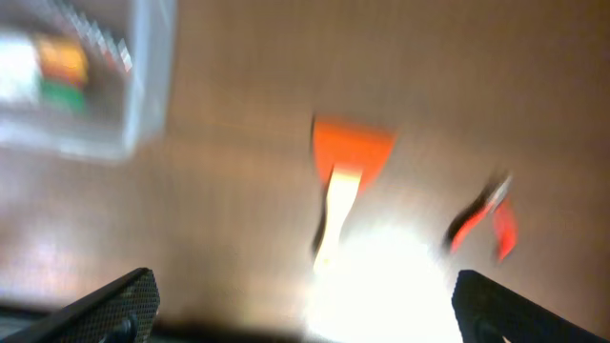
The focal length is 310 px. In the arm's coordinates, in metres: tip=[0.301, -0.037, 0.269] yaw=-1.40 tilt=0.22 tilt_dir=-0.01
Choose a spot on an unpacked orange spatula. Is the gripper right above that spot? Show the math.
Unpacked orange spatula: pixel (353, 147)
Spot straight below the gripper: (294, 150)
Gap right in the image ~ 0.071 m
Gap up in the image ~ 0.004 m
Image right, in the arm's axes = (cos(yaw), sin(yaw)) = (cos(-1.40), sin(-1.40)) = (0.170, -0.985)
Image up, in the arm's axes = (-sin(yaw), cos(yaw)) = (0.985, 0.170)
Move = gap right * image right + gap up * image up = 0.071 * (0.170, -0.985) + 0.004 * (0.985, 0.170) = (0.016, -0.069) m
Goal = tip + move = (0.301, -0.037) + (0.016, -0.069) = (0.317, -0.106) m
Length of the move = sqrt(0.016**2 + (-0.069)**2) = 0.071 m
Lined up (within 0.02 m)? 0.071 >= 0.02, so no
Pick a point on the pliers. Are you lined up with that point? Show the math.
Pliers: pixel (490, 203)
Spot straight below the gripper: (294, 150)
Gap right in the image ~ 0.247 m
Gap up in the image ~ -0.067 m
Image right, in the arm's axes = (cos(yaw), sin(yaw)) = (cos(-1.40), sin(-1.40)) = (0.170, -0.985)
Image up, in the arm's axes = (-sin(yaw), cos(yaw)) = (0.985, 0.170)
Move = gap right * image right + gap up * image up = 0.247 * (0.170, -0.985) + (-0.067) * (0.985, 0.170) = (-0.024, -0.255) m
Goal = tip + move = (0.301, -0.037) + (-0.024, -0.255) = (0.277, -0.292) m
Length of the move = sqrt((-0.024)**2 + (-0.255)**2) = 0.256 m
Lined up (within 0.02 m)? 0.256 >= 0.02, so no
